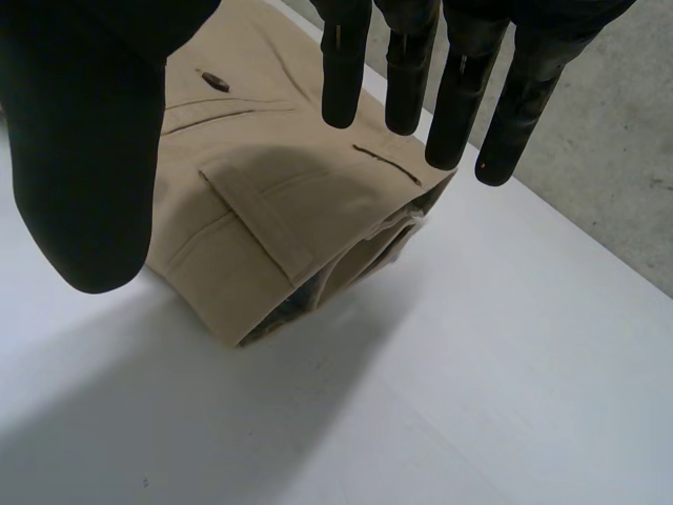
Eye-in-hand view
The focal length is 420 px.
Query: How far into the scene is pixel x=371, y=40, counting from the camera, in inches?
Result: roughly 27.0 in
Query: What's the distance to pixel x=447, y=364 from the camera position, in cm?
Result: roughly 22.6 cm
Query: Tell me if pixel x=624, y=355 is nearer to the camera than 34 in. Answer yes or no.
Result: yes
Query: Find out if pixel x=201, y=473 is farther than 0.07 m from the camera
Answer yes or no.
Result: yes
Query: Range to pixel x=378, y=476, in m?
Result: roughly 0.161 m
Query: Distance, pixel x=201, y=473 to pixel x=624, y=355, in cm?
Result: roughly 37.0 cm
